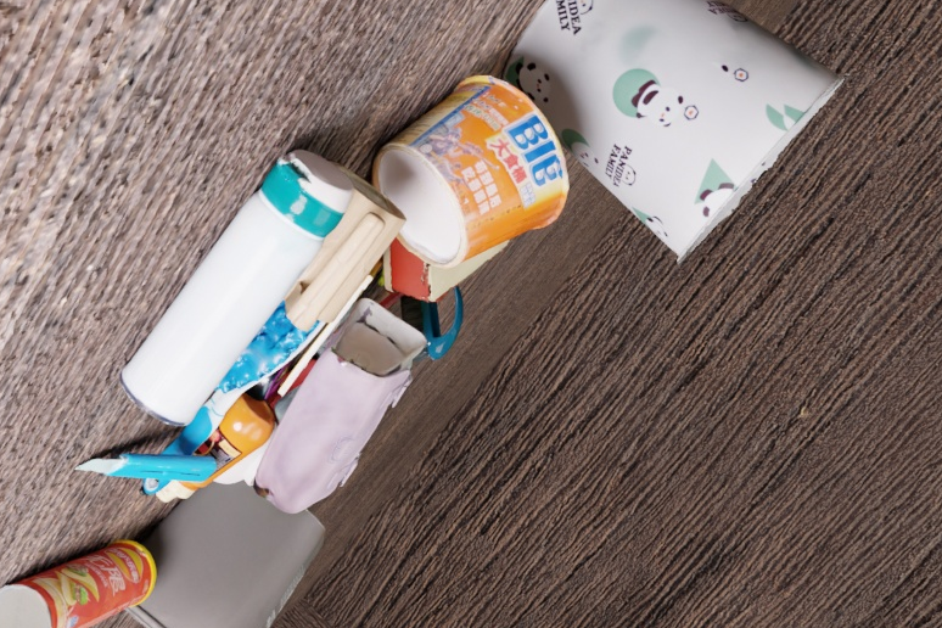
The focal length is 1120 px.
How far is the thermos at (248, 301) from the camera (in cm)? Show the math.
Edges: (331, 162), (145, 411)
Actual span across the view ≈ 23.1 cm
Apparent span = √((331 - 145)² + (411 - 162)²) = 311 px
Distance = focal length · actual span / apparent span = 1120 · 23.1 / 311 = 83.2 cm
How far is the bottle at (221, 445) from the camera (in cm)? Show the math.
Edges: (258, 399), (169, 503)
Actual span across the view ≈ 14.0 cm
Apparent span = √((258 - 169)² + (503 - 399)²) = 137 px
Distance = focal length · actual span / apparent span = 1120 · 14.0 / 137 = 114.5 cm
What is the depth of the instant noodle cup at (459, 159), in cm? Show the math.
Edges: (379, 191), (544, 116)
Actual span across the view ≈ 15.9 cm
Apparent span = √((544 - 379)² + (191 - 116)²) = 181 px
Distance = focal length · actual span / apparent span = 1120 · 15.9 / 181 = 98.4 cm
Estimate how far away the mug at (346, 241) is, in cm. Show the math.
Edges: (369, 183), (306, 330)
Actual span across the view ≈ 12.5 cm
Apparent span = √((369 - 306)² + (330 - 183)²) = 160 px
Distance = focal length · actual span / apparent span = 1120 · 12.5 / 160 = 87.5 cm
